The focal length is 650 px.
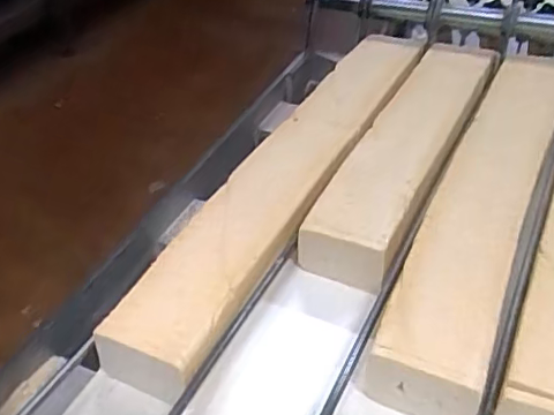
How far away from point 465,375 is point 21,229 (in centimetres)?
204.6

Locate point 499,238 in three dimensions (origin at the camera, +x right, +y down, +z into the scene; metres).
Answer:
(0.175, 0.024, 0.534)

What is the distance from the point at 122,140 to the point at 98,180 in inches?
7.18

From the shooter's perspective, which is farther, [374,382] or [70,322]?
[70,322]

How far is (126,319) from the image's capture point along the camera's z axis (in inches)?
18.56

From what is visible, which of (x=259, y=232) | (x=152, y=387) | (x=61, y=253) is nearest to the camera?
(x=152, y=387)

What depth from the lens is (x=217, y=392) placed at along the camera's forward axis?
0.488 m

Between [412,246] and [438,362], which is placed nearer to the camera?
[438,362]

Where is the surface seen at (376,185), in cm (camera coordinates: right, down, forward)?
(8.8, -2.0, 59.2)

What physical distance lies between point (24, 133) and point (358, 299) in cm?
217.5

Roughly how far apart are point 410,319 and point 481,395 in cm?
6.9

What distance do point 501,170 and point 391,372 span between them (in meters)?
0.233

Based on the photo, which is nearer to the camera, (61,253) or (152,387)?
(152,387)

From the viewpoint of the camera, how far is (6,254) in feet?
7.044

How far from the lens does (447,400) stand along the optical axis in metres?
0.449

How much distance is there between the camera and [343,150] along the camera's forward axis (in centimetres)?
64.1

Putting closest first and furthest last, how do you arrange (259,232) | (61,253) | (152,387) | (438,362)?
(438,362), (152,387), (259,232), (61,253)

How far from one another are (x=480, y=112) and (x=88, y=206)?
186.7 centimetres

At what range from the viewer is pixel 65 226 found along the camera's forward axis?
7.367 feet

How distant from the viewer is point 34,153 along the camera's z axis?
241.2cm

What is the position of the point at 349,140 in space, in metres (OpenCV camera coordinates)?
(0.071, -0.067, 0.651)

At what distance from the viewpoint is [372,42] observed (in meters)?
0.810

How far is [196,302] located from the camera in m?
0.485
